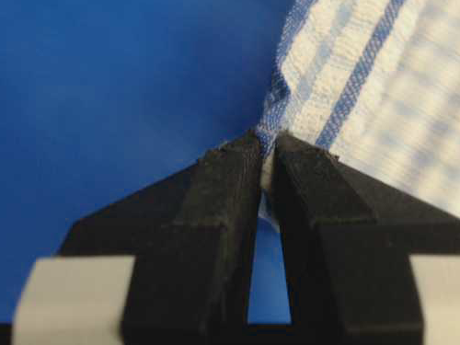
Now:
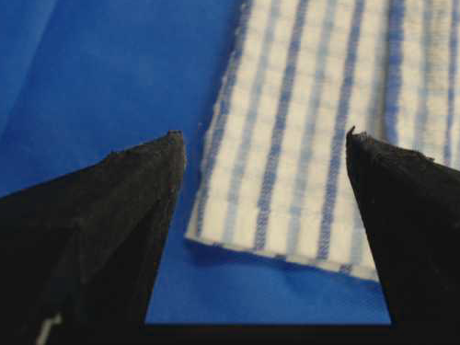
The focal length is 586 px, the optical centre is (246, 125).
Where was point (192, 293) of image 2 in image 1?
out of view
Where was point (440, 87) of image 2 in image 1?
out of view
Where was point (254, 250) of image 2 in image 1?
out of view
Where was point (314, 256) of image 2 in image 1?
out of view
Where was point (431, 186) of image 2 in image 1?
on the gripper
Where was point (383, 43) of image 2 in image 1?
out of view
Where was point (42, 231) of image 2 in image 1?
on the gripper
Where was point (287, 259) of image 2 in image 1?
out of view
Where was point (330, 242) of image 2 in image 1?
out of view
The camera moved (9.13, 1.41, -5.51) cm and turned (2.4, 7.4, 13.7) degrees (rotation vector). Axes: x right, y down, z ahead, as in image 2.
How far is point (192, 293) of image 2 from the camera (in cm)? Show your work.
Same point in image 1: out of view, so can't triangulate
Depth by eye: about 24.4 cm
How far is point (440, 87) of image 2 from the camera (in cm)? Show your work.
Same point in image 1: out of view, so can't triangulate
Depth by eye: about 27.4 cm
